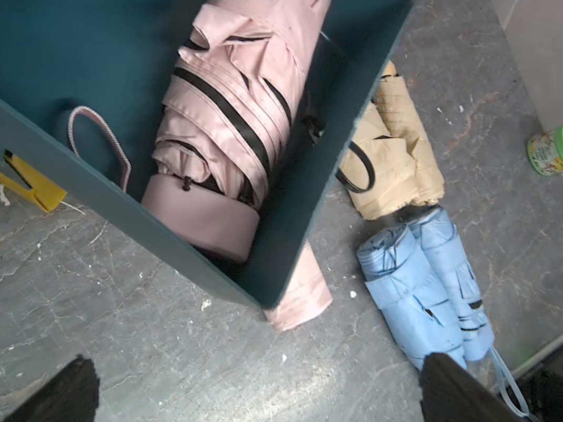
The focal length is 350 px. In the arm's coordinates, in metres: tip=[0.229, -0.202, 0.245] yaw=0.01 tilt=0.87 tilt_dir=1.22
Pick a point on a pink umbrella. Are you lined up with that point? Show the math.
Pink umbrella: pixel (243, 97)
Spot straight below the gripper: (153, 332)
Offset right in the picture: about 0.006 m
Offset up in the picture: about 0.103 m
Picture right, in the arm's axes = (cos(yaw), sin(yaw)) = (cos(0.01), sin(0.01)) = (1.000, 0.010)
Picture up, in the arm's axes = (-sin(yaw), cos(yaw)) = (-0.010, 1.000)
Move = offset right * picture right + offset up * picture up = 0.006 * (1.000, 0.010) + 0.103 * (-0.010, 1.000) = (0.005, 0.103) m
Target = tip + move = (0.229, -0.202) + (0.005, 0.103) = (0.234, -0.099) m
Distance to move = sqrt(0.005^2 + 0.103^2) = 0.103 m
Lined up (within 0.02 m)? 0.103 >= 0.02, so no
